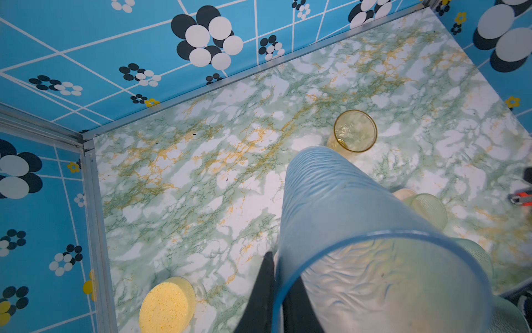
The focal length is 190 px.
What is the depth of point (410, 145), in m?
0.492
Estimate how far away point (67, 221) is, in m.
0.467
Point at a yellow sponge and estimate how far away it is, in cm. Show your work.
Pixel: (169, 304)
Edge pixels: (142, 304), (195, 304)
Span in pixels = 195 - 142 = 53 px
Real span: about 10.6 cm
Depth = focal length * real span / span in pixels = 190 * 10.6 / 53 = 38.0 cm
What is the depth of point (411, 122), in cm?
50.7
